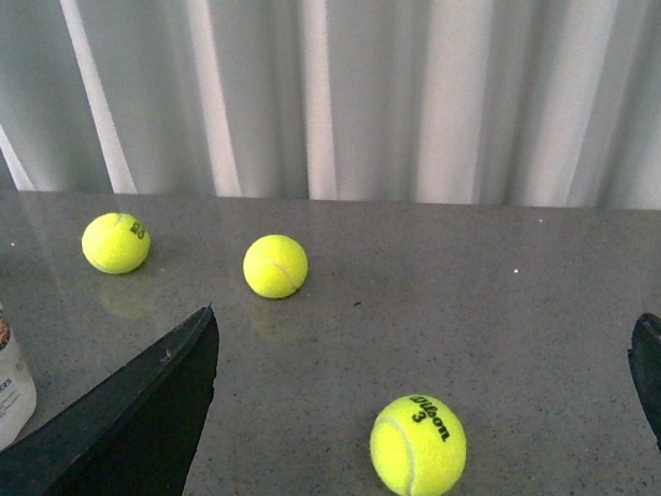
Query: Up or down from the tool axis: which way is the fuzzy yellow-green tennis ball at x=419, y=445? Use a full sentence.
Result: In the gripper frame, pointing straight at the fuzzy yellow-green tennis ball at x=419, y=445 requires the gripper to move down.
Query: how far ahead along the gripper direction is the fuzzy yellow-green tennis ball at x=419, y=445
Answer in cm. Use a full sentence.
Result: Projected onto the approach axis, the distance from the fingertips to the fuzzy yellow-green tennis ball at x=419, y=445 comes to 12.7cm.
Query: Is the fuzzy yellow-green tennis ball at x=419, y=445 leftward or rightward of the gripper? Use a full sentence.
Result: Horizontally, the fuzzy yellow-green tennis ball at x=419, y=445 is offset from the gripper to the right.
